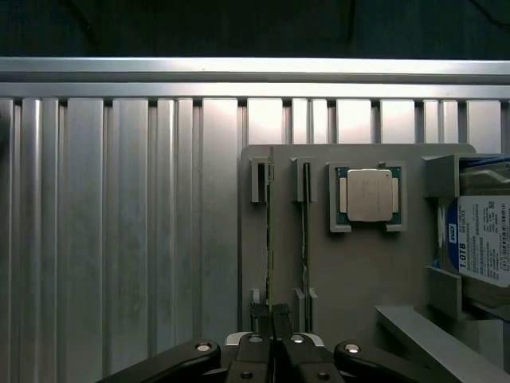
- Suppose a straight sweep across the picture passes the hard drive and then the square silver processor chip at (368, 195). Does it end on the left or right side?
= left
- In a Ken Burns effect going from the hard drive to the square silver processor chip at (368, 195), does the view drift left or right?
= left
